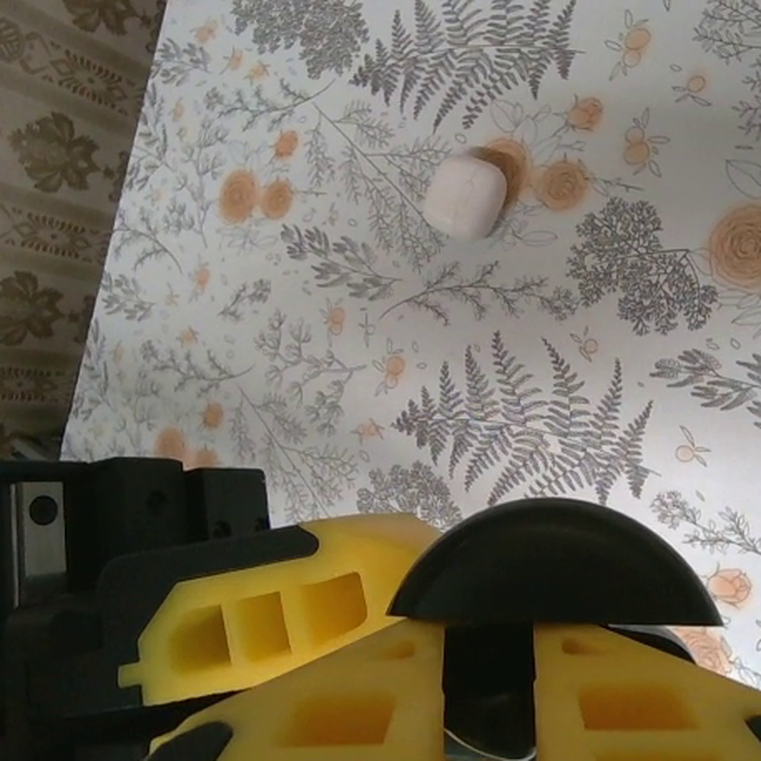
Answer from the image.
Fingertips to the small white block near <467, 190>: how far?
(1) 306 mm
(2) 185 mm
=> (1)
